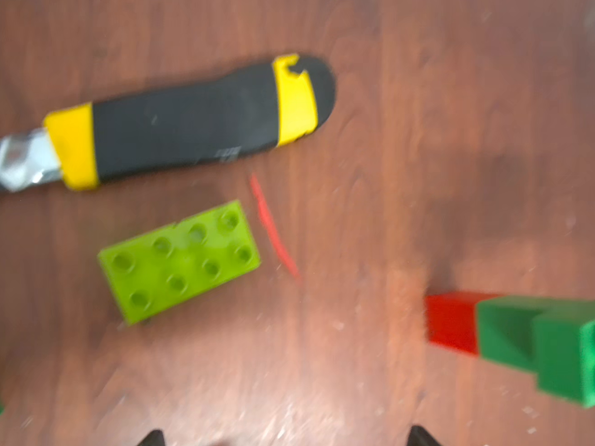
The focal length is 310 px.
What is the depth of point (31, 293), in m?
0.134
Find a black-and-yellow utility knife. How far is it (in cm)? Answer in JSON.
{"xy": [239, 114], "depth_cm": 14.8}
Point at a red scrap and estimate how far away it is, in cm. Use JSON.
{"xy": [267, 220], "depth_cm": 17.2}
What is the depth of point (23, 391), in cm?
13.3
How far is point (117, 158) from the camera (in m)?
0.133
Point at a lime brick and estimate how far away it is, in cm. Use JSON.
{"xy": [167, 265], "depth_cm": 13.6}
